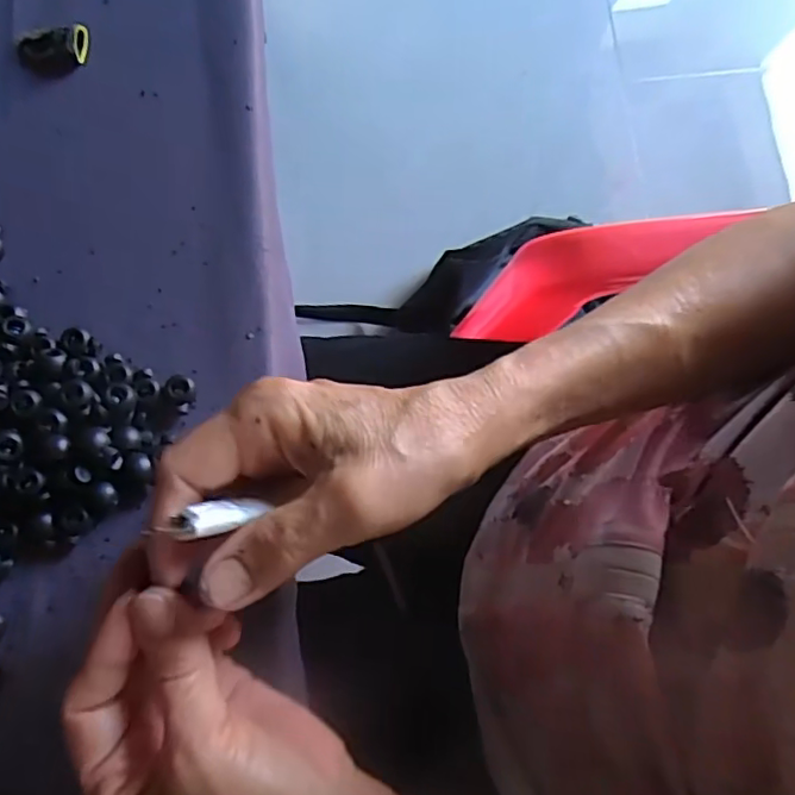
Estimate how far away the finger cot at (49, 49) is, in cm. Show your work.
Opposite edges: (17, 55), (92, 41)
Actual size ~ 4.1 cm
Size in pixels = sqrt((92 - 17)**2 + (55 - 41)**2) = 76 px
Focal length ~ 690 px
Distance from the camera = focal length * actual size / size in pixels = 690 * 4.1 / 76 = 37.2 cm
